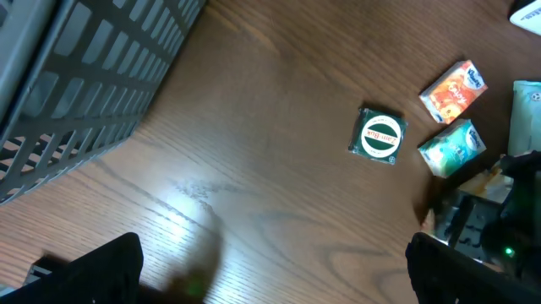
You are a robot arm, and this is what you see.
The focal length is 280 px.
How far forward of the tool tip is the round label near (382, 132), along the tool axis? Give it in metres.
0.268

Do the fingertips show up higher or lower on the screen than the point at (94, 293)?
higher

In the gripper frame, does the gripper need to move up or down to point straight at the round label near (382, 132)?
down

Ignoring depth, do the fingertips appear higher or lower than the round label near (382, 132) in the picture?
lower

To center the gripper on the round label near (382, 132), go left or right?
right

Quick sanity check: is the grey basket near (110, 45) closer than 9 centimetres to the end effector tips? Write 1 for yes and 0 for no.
0

